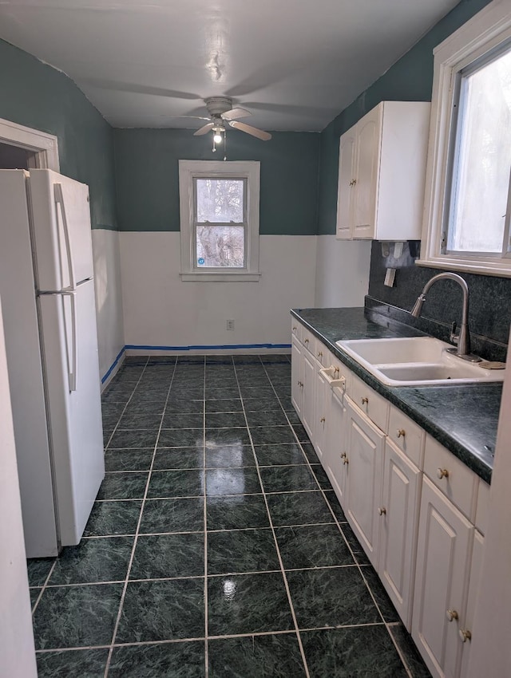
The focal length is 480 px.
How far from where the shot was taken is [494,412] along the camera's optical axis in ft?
4.78

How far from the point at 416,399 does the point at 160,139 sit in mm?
4484

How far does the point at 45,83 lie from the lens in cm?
318

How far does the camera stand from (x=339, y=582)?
1.94 metres

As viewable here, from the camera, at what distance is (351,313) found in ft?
11.1

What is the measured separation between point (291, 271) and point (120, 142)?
2301mm

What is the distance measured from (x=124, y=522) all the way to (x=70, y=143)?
110 inches

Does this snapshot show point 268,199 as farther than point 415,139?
Yes

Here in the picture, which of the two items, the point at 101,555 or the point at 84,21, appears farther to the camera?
the point at 84,21

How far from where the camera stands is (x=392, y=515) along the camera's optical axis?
1.70 metres

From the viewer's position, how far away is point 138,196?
17.0 ft

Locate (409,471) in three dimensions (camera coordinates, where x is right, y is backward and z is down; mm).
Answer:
(497, -1543, 428)

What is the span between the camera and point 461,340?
6.88 ft

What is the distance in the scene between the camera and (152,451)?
10.3ft

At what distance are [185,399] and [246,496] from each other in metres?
1.66

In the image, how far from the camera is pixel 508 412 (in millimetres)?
855

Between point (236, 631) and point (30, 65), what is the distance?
336 cm

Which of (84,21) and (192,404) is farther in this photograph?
(192,404)

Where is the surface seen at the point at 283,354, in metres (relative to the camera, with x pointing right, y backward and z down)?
(0.33, -5.63, 0.18)

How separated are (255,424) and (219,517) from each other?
120 centimetres

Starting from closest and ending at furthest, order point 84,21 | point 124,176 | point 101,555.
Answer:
point 101,555 < point 84,21 < point 124,176

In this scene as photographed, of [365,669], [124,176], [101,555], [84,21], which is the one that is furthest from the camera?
[124,176]

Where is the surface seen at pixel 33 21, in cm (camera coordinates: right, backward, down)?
(-118, -254, -170)
